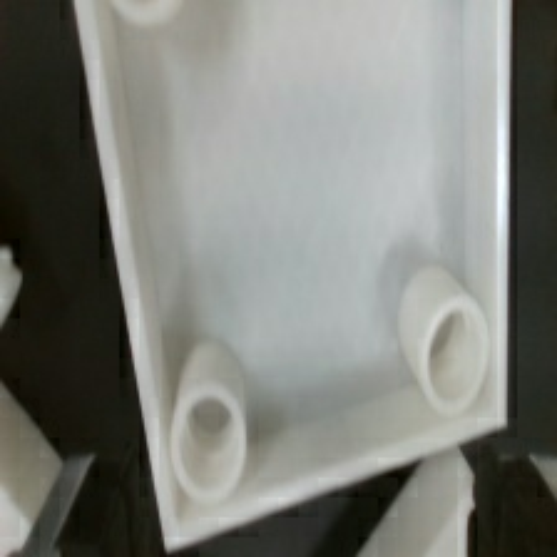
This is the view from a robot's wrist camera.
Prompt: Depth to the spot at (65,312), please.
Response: ~7.2 inches

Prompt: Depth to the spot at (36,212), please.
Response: ~6.9 inches

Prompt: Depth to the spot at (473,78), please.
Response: ~7.1 inches

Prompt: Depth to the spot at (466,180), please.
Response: ~7.7 inches

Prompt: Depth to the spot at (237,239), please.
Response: ~7.4 inches

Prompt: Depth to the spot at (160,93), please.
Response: ~6.8 inches

